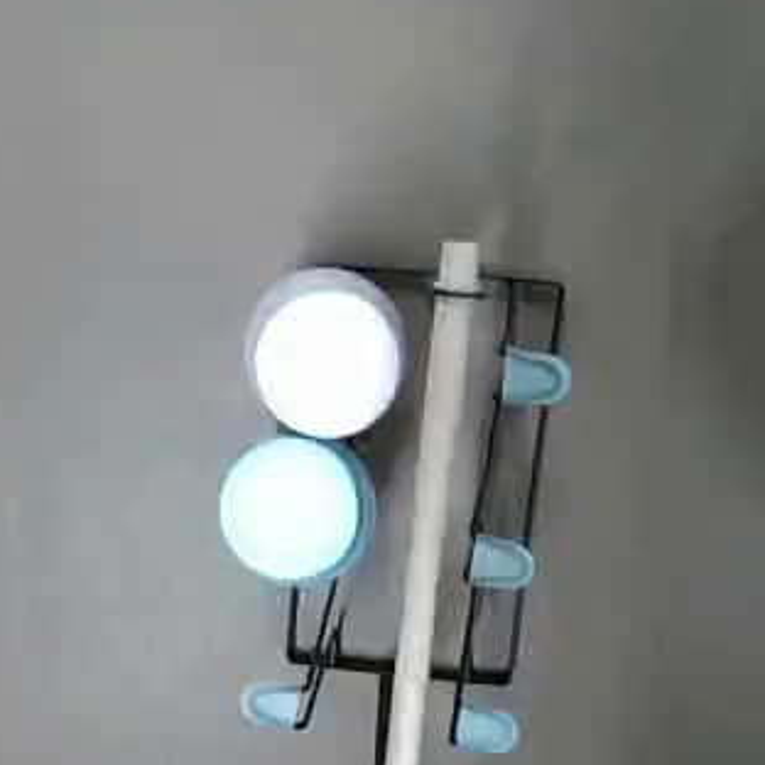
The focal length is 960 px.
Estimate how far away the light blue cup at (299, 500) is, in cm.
39.2
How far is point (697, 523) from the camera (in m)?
0.529
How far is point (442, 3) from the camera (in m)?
0.477
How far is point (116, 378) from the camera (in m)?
0.537
